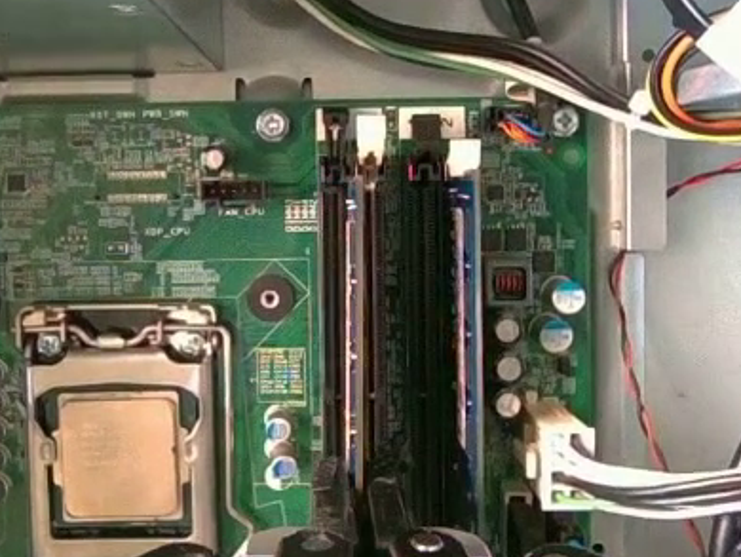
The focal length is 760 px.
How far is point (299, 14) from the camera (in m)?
0.200
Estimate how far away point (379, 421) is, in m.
0.185
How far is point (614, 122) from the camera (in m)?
0.197
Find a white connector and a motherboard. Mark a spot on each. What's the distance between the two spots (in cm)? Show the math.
White connector: pixel (551, 426), depth ≈ 16.9 cm
Motherboard: pixel (33, 345), depth ≈ 18.9 cm
Difference in the image plane ≈ 12.5 cm
Depth difference = 18.9 - 16.9 = 2.0 cm
Straight-line distance = √(difference in the image plane² + depth difference²) = √(12.5² + 2.0²) = 12.7 cm
